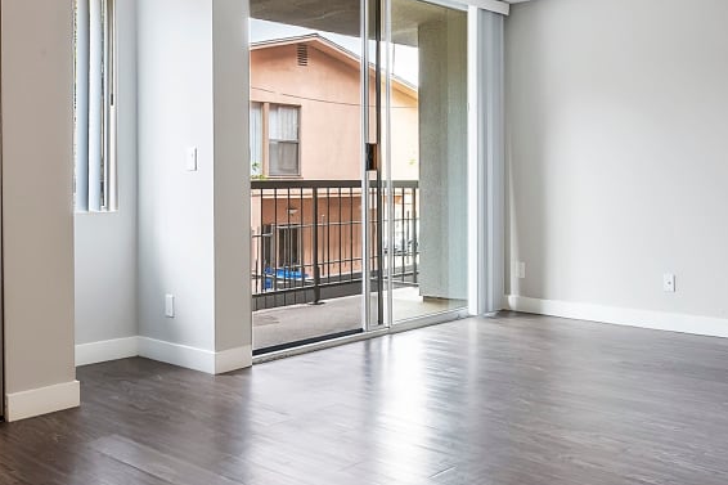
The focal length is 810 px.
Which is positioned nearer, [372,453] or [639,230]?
[372,453]

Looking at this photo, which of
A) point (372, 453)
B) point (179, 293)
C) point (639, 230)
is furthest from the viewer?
point (639, 230)

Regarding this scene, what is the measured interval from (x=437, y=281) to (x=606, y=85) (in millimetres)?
1938

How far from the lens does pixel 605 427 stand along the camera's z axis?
345 centimetres

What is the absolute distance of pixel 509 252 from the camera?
651 cm

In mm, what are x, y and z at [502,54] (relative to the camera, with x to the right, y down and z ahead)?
(1111, -1505, 6348)

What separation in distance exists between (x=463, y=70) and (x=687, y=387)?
310 cm

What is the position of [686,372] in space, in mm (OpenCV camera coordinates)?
(1748, 697, 4371)

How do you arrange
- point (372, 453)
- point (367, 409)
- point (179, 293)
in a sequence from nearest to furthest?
point (372, 453) → point (367, 409) → point (179, 293)

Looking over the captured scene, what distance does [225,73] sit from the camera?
4.45m

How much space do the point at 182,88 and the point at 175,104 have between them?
11 cm

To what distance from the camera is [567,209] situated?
606 centimetres

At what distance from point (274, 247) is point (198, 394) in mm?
2411

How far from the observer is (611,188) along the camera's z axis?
5.79m

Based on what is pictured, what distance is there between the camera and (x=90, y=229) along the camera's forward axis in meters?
4.77

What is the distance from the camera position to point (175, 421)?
366 cm

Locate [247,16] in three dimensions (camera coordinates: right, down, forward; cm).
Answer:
(-64, -127, 451)

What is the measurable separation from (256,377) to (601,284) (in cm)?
278

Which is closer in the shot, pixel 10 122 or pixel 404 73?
pixel 10 122

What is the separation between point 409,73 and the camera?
575 cm

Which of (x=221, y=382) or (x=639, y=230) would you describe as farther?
(x=639, y=230)

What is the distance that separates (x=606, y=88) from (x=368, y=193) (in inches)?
76.8

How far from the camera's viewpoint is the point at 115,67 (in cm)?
481
